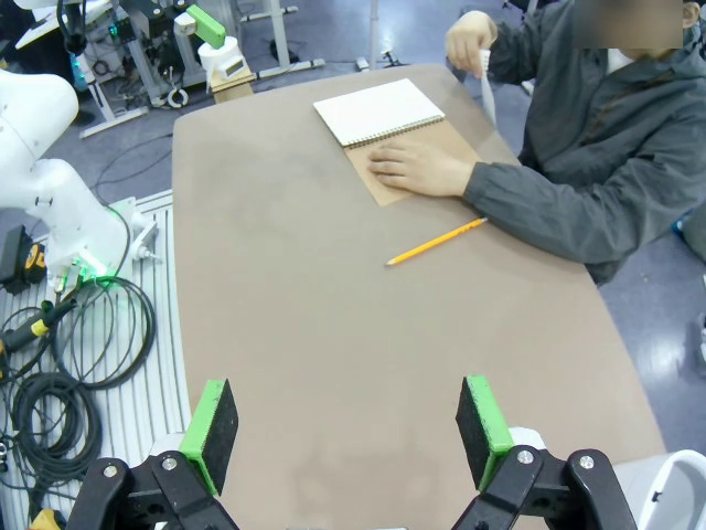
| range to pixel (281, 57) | 212.6 cm |
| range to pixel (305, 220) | 59.5 cm |
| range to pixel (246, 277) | 55.1 cm |
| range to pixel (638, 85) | 44.2 cm |
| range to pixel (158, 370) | 63.0 cm |
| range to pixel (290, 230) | 58.7 cm |
